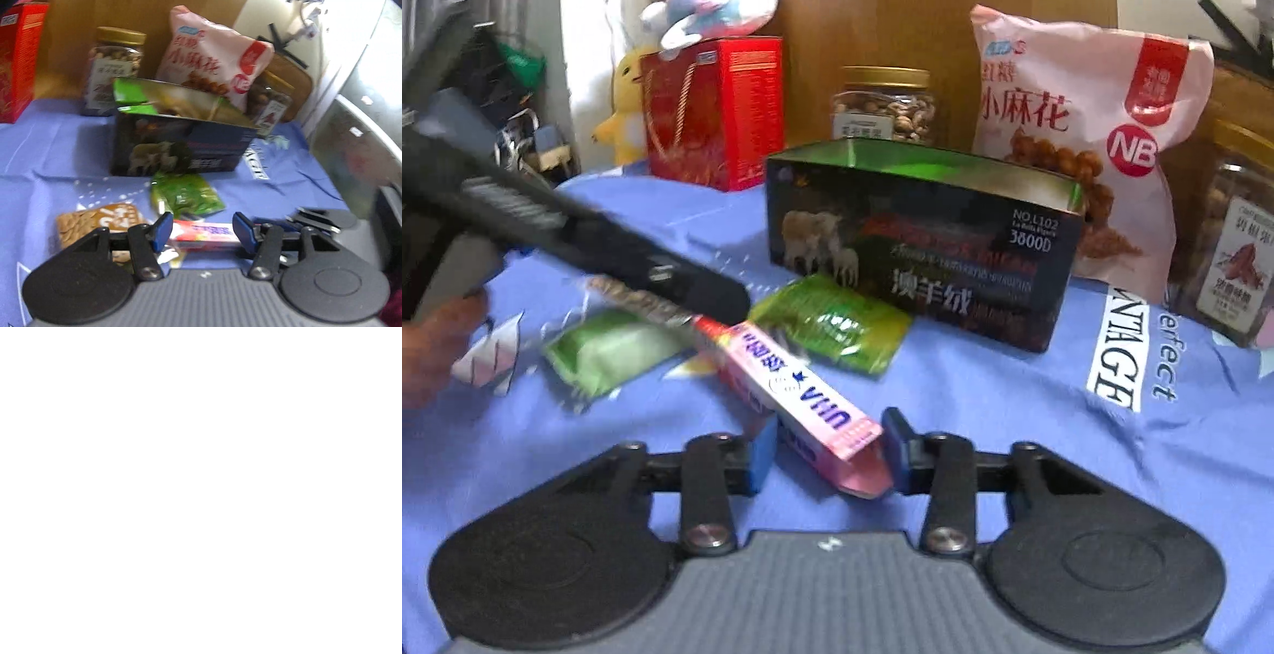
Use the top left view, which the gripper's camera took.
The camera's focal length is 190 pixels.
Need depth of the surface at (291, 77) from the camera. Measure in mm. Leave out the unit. 470
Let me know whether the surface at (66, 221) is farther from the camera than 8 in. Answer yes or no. No.
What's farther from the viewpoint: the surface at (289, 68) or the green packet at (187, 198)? surface at (289, 68)
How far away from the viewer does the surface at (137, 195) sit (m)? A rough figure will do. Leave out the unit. 0.20
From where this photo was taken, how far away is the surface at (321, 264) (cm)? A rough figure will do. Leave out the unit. 6
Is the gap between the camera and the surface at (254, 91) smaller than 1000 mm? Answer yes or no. Yes.
